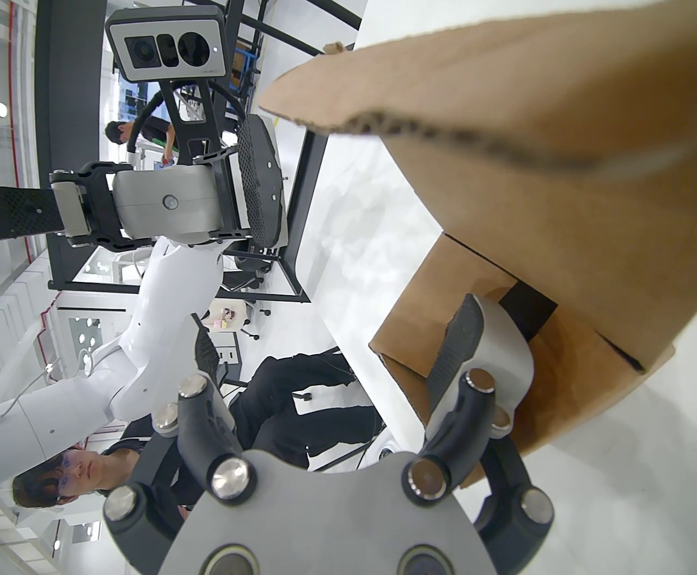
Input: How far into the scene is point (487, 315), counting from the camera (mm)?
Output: The camera is 86mm from point (487, 315).
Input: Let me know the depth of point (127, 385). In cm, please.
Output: About 34.6cm from the camera.
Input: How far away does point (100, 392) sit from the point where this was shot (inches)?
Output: About 13.2in from the camera.
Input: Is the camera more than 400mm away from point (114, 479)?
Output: Yes.
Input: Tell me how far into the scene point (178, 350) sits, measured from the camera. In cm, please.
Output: Somewhere near 9.4cm.
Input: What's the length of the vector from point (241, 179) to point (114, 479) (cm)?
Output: They're about 108.3cm apart.
